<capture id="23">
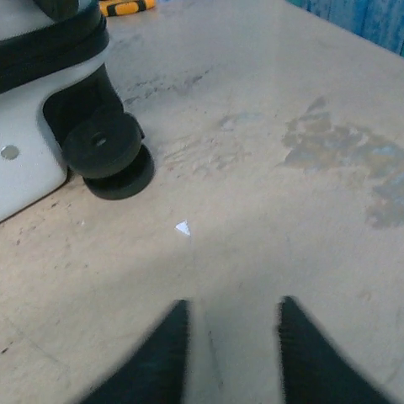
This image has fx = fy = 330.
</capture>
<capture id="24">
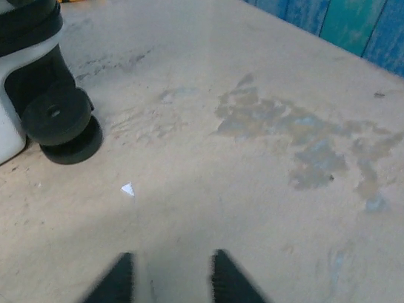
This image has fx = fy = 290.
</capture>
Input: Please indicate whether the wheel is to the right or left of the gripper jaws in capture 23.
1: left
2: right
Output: 1
